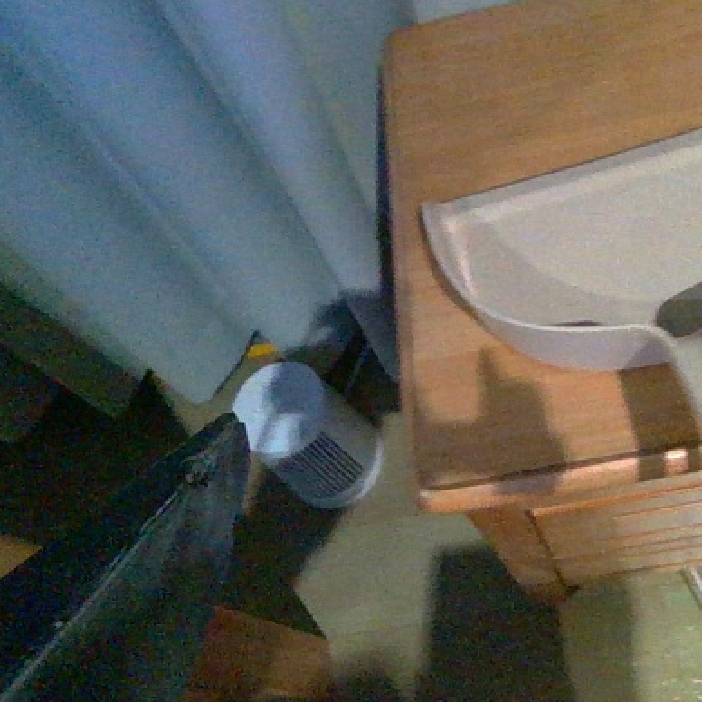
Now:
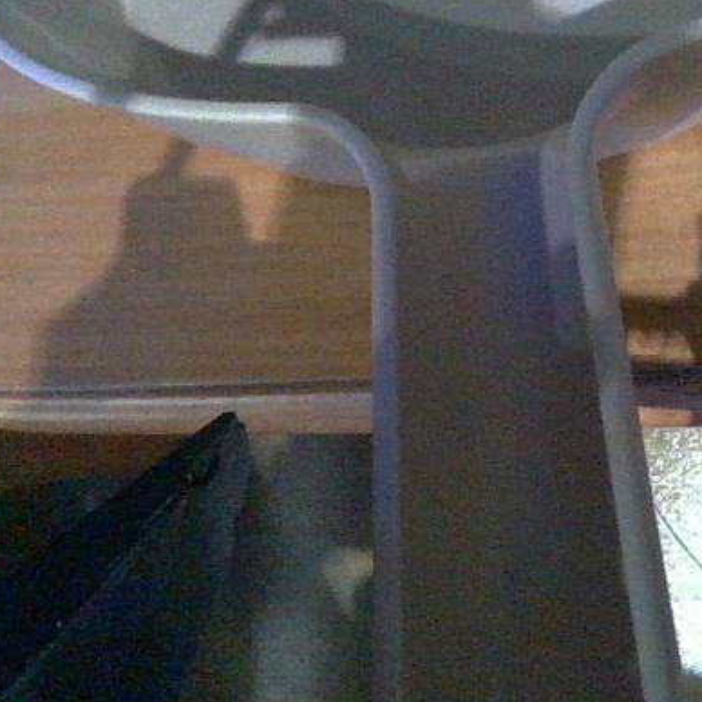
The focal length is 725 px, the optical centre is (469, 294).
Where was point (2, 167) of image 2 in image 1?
[433, 384]
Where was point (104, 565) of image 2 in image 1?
on the gripper
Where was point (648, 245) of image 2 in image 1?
out of view
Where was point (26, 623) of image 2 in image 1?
on the gripper
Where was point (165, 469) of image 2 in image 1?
on the gripper
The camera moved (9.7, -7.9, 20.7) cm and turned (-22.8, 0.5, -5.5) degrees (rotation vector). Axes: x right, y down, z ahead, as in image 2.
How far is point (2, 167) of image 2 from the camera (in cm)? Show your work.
In image 1: (433, 384)
Lens distortion: small
Corrected for the turn = (433, 384) rotated by (22.8, -0.5, 5.5) degrees = (431, 86)
Parallax in x = 431 - 2 = 429 px
Pixels from centre = 431 - 469 = -38 px
Depth = (focal length · move right - pixels from centre · move ahead) / parallax = (725 · 9.7 - (-38) · 20.7) / 429 = (7032.5 - (-786.6)) / 429 = 7819.1 / 429 = 18.2 cm
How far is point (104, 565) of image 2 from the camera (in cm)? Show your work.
In image 1: it moves with the camera, so can't triangulate
Depth ≈ 7.1 cm
